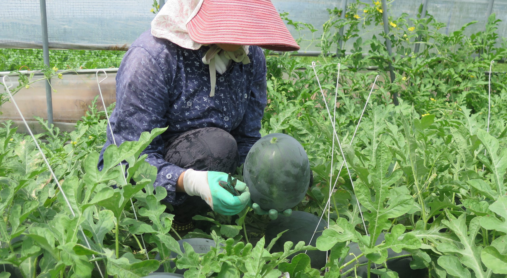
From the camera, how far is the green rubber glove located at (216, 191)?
roughly 166.5 cm
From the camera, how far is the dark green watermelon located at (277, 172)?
roughly 157.1 cm
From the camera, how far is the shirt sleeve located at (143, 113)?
roughly 185.1 cm
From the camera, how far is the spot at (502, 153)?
roughly 164.4 cm
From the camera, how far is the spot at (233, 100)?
roughly 206.4 cm
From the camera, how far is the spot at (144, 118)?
roughly 185.3 cm
